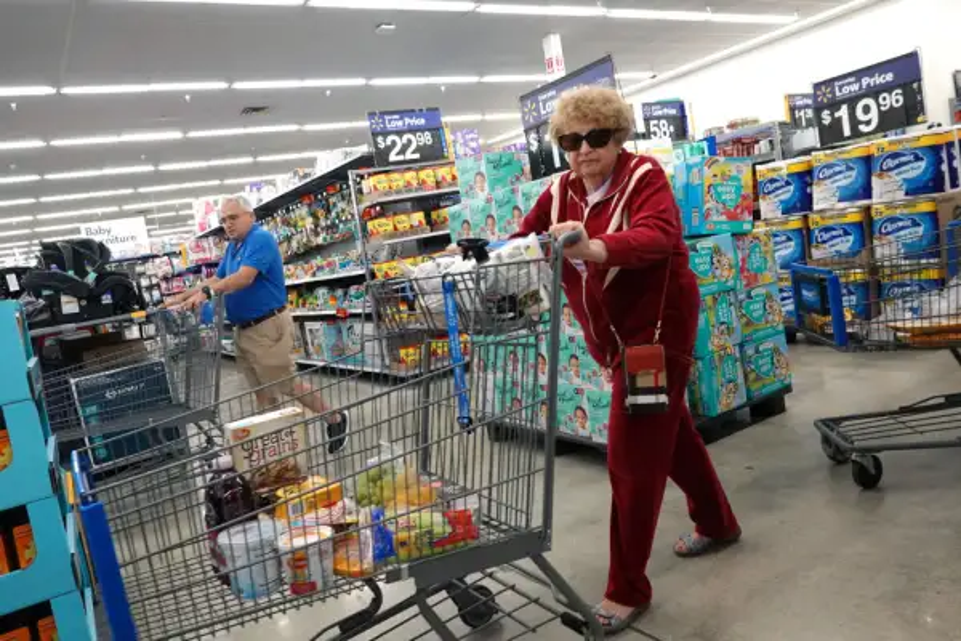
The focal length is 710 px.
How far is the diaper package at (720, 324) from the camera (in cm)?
377.7
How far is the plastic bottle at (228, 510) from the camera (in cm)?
162.5
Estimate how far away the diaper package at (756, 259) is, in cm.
403.9
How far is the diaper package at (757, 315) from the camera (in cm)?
404.7
